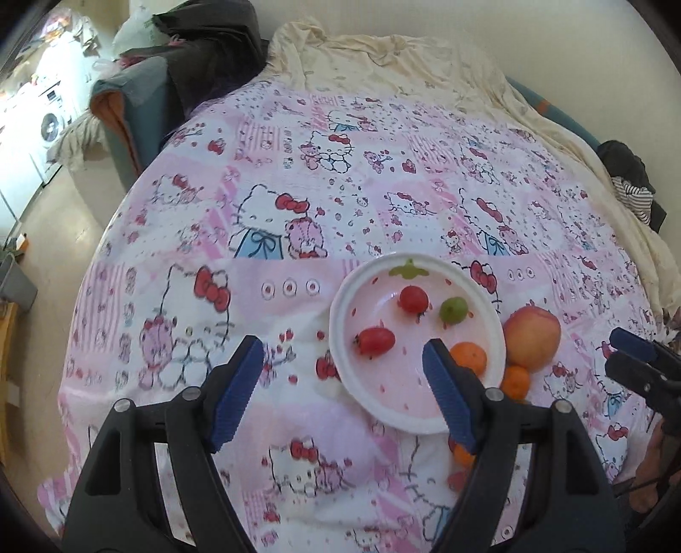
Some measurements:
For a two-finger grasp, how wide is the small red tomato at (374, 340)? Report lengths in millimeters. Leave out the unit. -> 35
